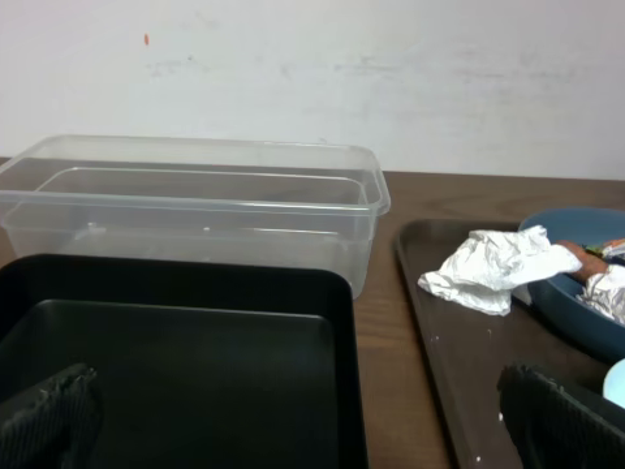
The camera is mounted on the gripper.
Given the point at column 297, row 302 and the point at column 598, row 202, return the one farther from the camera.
the point at column 598, row 202
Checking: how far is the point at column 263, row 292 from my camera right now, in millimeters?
347 mm
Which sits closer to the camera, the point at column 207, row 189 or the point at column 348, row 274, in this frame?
the point at column 348, row 274
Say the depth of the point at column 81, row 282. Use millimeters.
345 mm
